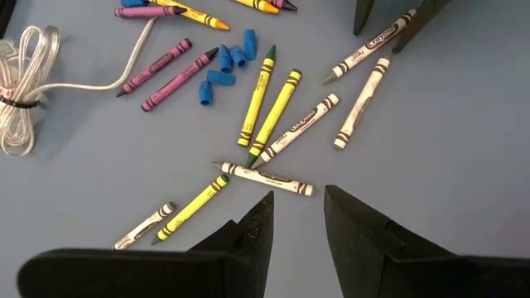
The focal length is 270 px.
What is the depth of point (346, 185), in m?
0.211
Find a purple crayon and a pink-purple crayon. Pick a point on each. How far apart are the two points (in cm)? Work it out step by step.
Purple crayon: at (207, 57), depth ≈ 24.4 cm
Pink-purple crayon: at (183, 45), depth ≈ 25.1 cm
Offset in the image plane ≈ 2.8 cm
Depth offset = 25.1 - 24.4 = 0.7 cm
Straight-line distance = √(offset in the image plane² + depth offset²) = √(2.8² + 0.7²) = 2.9 cm
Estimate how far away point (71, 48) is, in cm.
29.0
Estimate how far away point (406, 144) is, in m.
0.205
